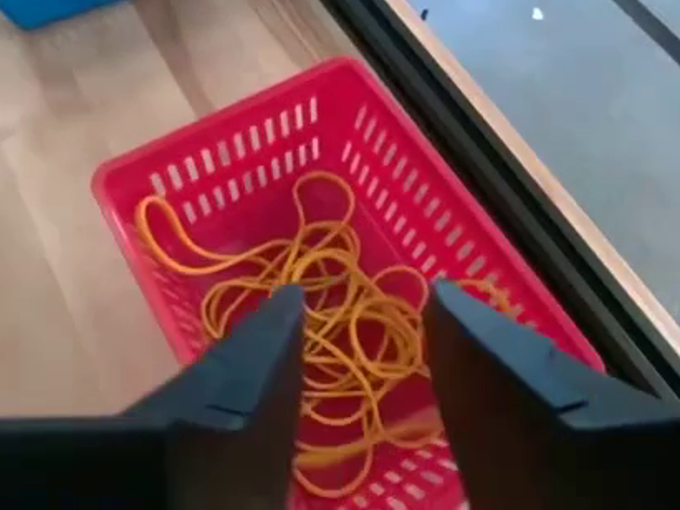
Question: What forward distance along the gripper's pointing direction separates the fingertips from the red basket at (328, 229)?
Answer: About 4.9 inches.

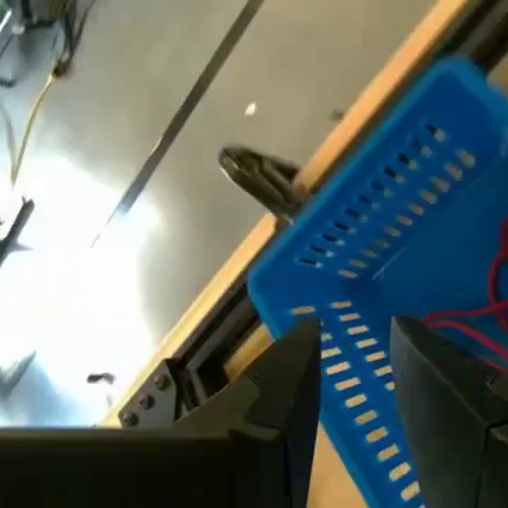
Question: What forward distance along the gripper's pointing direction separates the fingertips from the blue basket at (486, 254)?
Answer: About 3.0 inches.

